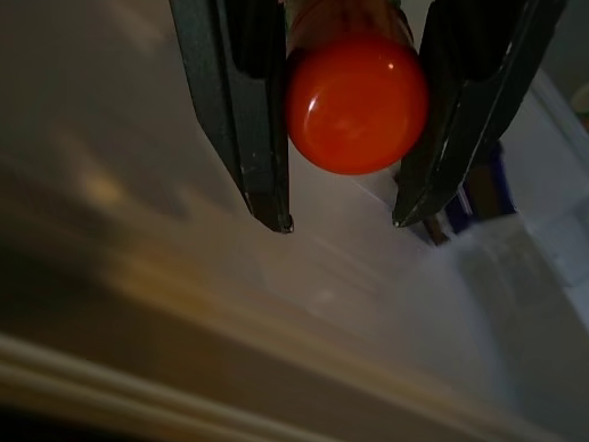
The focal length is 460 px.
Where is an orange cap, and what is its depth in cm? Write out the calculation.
Position in the image: (357, 100)
Edge pixels: (286, 103), (427, 103)
Apparent span = 427 − 286 = 141 px
True span ≈ 2.4 cm
Depth = focal length × true span / apparent span = 460 × 2.4 / 141 = 7.8 cm
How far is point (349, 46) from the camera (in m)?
0.073
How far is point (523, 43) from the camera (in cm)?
6.4
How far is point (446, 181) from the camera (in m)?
0.084
